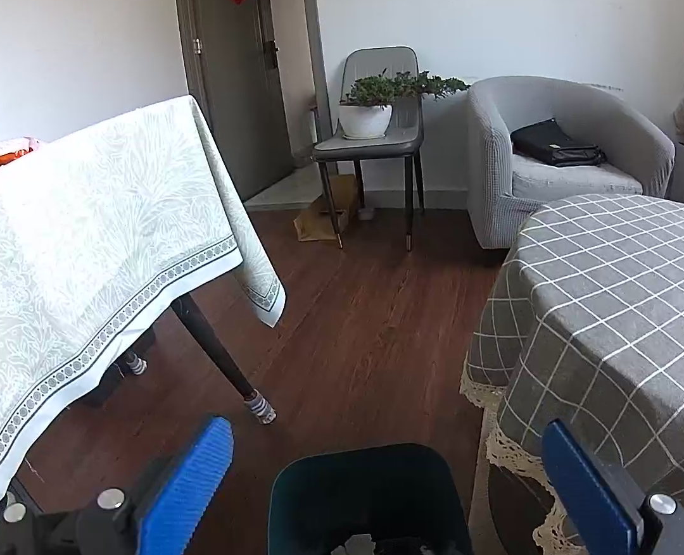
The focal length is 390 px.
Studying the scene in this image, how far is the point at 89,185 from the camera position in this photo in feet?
1.293

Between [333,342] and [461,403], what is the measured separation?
42.1 centimetres

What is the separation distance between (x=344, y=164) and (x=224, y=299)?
3.207ft

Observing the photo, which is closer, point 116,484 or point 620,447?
point 620,447

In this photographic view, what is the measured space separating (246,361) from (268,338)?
0.374 ft

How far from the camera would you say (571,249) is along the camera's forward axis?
0.351 meters

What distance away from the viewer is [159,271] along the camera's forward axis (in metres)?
0.523

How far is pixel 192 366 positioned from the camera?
3.655 ft

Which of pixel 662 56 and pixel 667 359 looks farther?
pixel 662 56

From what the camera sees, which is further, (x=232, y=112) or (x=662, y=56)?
(x=232, y=112)

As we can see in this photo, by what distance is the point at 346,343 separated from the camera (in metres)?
1.106

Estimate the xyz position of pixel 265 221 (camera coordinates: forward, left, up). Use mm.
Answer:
(2116, 424, 310)

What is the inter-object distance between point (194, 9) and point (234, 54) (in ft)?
1.534

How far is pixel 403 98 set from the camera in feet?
5.138

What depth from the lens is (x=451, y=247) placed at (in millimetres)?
1516

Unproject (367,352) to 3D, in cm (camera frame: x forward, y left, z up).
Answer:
(105.3, -6.9, -20.4)

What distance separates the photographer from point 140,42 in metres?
1.603

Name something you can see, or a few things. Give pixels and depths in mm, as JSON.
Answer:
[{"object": "bin", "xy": [286, 523], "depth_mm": 429}]
